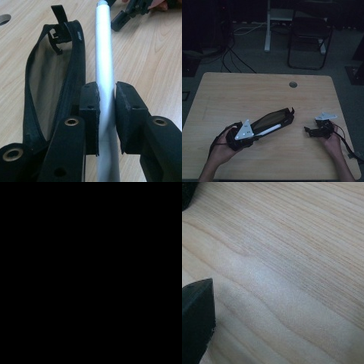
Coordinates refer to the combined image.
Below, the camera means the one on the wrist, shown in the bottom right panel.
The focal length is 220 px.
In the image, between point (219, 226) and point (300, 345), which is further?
point (219, 226)

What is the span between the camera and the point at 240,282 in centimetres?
11.3

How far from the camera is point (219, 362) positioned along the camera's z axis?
0.306 feet

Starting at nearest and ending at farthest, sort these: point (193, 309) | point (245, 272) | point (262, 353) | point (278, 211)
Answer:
point (193, 309), point (262, 353), point (245, 272), point (278, 211)

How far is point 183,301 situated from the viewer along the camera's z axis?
69 mm

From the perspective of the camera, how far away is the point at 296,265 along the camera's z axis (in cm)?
11.8

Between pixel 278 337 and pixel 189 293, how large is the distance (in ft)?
0.14

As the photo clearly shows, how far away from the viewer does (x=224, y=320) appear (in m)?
0.10

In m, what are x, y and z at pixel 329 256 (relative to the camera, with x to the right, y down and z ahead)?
(0.030, -0.009, 0.120)

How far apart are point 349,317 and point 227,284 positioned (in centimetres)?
6.1

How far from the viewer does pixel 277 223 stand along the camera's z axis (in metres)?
0.13

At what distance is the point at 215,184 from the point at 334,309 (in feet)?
0.37

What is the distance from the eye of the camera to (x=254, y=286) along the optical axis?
112mm

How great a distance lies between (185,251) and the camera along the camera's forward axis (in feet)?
0.41

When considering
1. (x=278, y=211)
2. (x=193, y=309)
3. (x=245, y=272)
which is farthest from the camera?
(x=278, y=211)

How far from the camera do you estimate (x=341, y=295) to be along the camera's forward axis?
4.27 inches

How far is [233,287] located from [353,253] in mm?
66

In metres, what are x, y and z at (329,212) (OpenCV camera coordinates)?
(0.034, -0.037, 0.137)

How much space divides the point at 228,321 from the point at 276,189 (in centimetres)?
9.2

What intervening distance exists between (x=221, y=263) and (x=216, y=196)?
0.05 meters

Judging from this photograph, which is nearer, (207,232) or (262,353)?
(262,353)

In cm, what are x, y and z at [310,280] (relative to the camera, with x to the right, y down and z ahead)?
(1.9, 0.4, 11.3)

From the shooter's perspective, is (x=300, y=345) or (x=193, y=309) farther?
(x=300, y=345)
